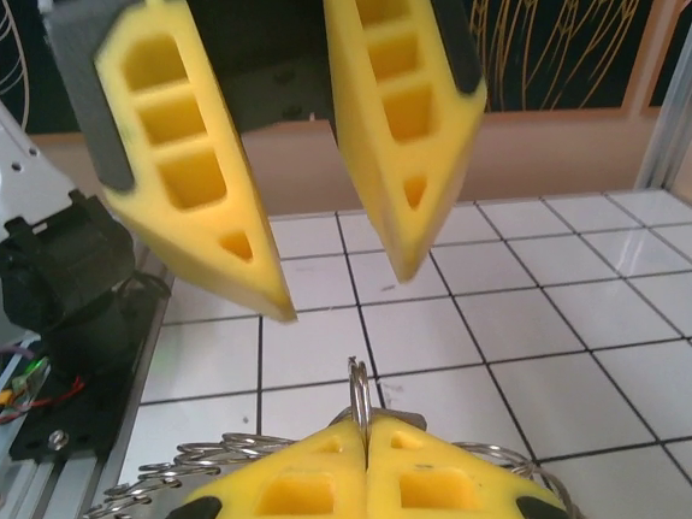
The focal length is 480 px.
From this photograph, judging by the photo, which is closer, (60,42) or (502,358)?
(60,42)

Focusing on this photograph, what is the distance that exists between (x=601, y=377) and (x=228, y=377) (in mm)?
324

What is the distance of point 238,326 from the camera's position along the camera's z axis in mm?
467

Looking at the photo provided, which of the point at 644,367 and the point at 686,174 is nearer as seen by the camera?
the point at 644,367

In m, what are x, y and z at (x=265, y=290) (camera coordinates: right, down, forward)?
(-0.015, 0.006, 0.087)

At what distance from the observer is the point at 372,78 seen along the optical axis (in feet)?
0.302

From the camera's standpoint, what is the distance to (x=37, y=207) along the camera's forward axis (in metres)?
0.331

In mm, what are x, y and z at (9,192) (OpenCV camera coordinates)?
(-223, -45, 319)

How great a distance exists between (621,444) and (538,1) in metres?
0.537

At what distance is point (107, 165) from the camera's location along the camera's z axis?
0.087 m

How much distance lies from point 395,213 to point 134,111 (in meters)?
0.052

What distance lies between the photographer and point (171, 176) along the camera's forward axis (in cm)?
9.1

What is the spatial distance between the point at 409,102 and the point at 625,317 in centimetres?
46.7

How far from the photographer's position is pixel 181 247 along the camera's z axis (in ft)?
0.284

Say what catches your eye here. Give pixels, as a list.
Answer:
- keyring [360,387]

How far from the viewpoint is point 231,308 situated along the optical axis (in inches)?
19.33

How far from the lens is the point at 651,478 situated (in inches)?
12.72

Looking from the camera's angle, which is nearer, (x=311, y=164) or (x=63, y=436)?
(x=63, y=436)
